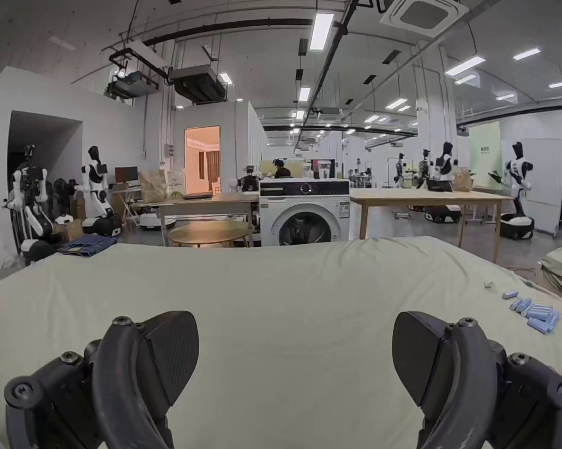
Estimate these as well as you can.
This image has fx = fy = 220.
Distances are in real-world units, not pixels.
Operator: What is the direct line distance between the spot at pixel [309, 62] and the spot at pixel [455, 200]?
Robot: 7.81 m
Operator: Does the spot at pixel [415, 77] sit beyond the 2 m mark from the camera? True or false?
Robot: true
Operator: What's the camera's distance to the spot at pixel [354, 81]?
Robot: 7.88 m
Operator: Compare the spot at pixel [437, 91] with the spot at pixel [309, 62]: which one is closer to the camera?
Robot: the spot at pixel [437, 91]
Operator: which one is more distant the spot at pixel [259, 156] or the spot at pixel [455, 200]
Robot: the spot at pixel [259, 156]
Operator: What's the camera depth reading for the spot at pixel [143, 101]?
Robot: 4.87 m
